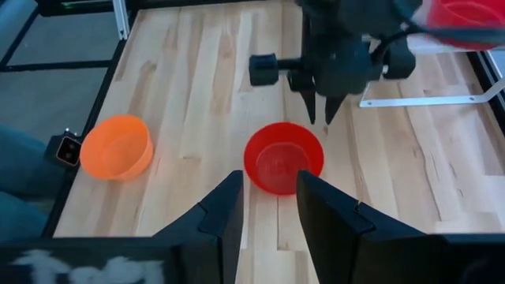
(1) Should the orange bowl @ [116, 149] go left or right if it is to be horizontally centred in this photo?
Solution: right
(2) Is the direct distance between the red bowl @ [282, 151] and the gripper's fingertips over 100mm? (Y/N)
Solution: Y
